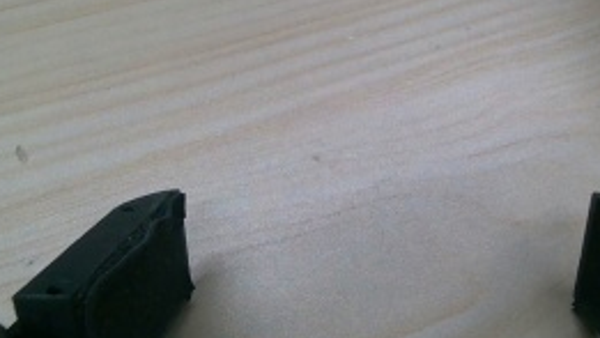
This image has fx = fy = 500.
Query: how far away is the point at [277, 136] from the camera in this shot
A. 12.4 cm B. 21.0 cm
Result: A
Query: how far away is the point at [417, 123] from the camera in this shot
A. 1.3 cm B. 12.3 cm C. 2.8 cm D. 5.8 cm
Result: B
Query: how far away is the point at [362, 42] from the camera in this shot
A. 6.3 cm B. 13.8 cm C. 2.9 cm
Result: B
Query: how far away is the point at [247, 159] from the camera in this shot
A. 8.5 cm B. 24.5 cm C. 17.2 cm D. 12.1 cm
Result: D
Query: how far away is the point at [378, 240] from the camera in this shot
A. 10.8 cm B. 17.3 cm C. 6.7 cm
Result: A
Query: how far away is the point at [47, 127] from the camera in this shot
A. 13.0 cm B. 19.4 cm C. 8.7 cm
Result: A
